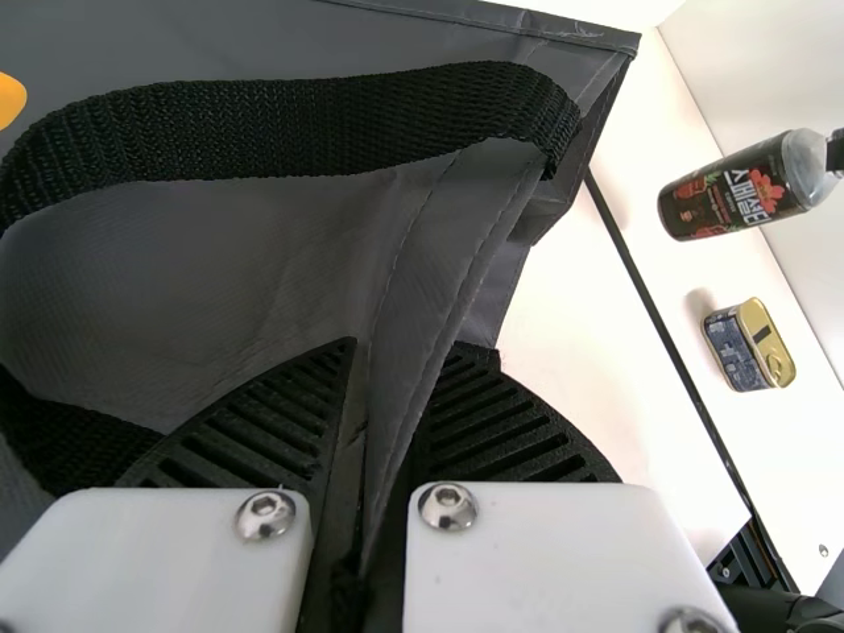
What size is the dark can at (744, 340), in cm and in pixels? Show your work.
Physical size ≈ 9.3 cm
Edge pixels: (728, 308), (768, 388)
Apparent size = sqrt((768 - 728)^2 + (388 - 308)^2) = 89 px
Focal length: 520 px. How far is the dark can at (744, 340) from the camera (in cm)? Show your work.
Depth = focal length * physical size / apparent size = 520 * 9.3 / 89 = 54.3 cm
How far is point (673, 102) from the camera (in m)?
0.699
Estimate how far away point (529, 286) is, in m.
0.473
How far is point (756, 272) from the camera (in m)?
0.673
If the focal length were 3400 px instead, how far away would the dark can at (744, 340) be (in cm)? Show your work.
Depth = focal length * physical size / apparent size = 3400 * 9.3 / 89 = 355.3 cm
